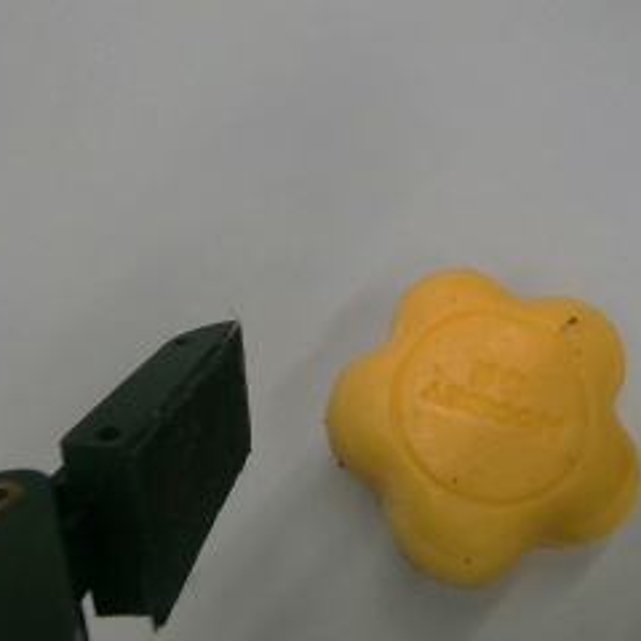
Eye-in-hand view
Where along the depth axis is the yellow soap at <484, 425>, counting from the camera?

11.3 centimetres

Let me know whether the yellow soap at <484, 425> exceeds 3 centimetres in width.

yes

